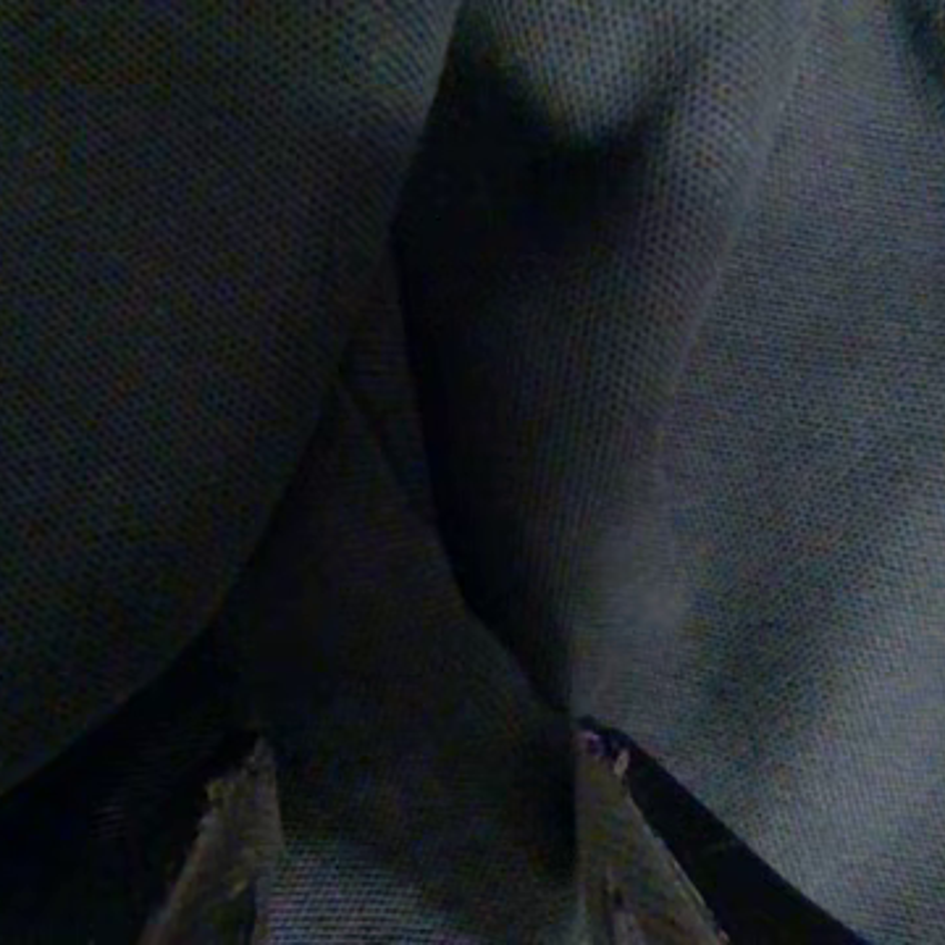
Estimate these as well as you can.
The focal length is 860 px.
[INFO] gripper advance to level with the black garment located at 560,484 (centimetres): 1.3
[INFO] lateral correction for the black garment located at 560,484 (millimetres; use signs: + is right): 15
